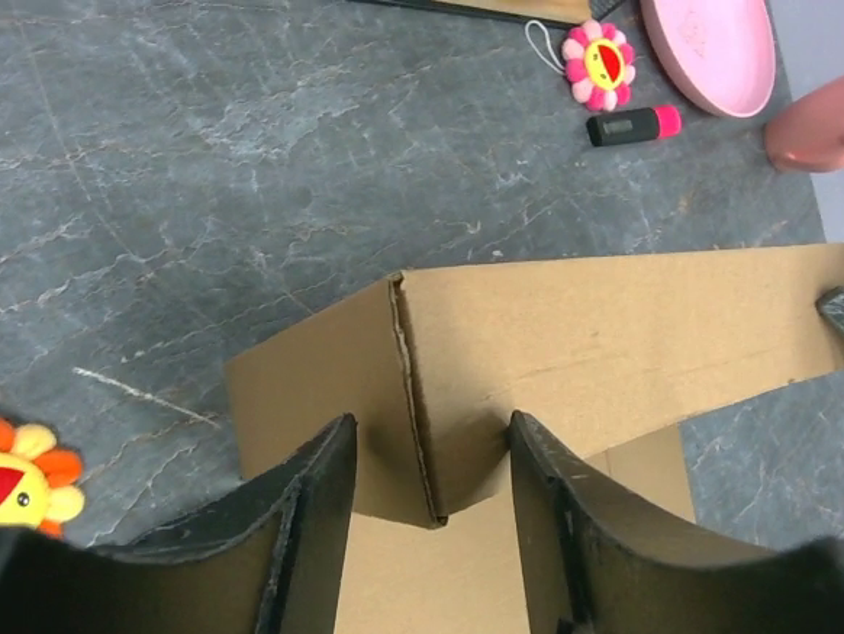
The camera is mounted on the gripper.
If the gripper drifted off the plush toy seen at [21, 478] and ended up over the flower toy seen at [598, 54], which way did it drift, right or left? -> right
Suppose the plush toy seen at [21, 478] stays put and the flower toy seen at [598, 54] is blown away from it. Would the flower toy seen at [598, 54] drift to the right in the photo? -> yes
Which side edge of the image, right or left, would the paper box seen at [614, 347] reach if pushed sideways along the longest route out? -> left
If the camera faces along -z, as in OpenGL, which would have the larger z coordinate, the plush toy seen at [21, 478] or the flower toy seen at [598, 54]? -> the plush toy
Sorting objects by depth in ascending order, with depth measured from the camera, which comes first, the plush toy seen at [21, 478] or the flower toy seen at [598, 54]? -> the plush toy
